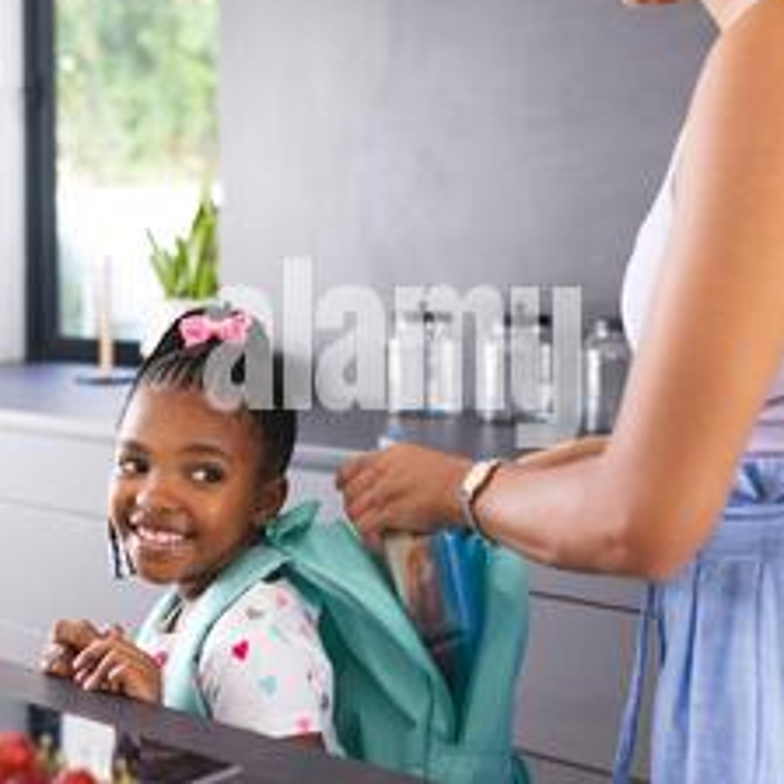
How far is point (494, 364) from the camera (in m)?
2.959
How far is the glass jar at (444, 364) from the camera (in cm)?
303.1
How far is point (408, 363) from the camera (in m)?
3.073
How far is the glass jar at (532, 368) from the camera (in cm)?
293.2
